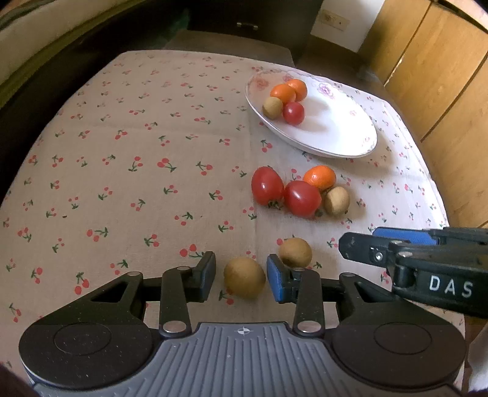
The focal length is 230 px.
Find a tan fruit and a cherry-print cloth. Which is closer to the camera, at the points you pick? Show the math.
Tan fruit: at (244, 277), depth ≈ 14.3 cm
Cherry-print cloth: at (138, 177), depth ≈ 19.5 cm
Comparison: 14.3 < 19.5
Closer to the camera: tan fruit
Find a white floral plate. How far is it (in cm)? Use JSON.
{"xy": [336, 127], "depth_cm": 29.3}
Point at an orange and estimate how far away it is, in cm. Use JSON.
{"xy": [321, 177], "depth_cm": 20.8}
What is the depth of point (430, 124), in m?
0.636
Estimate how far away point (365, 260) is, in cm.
13.6
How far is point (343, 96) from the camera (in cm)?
30.6
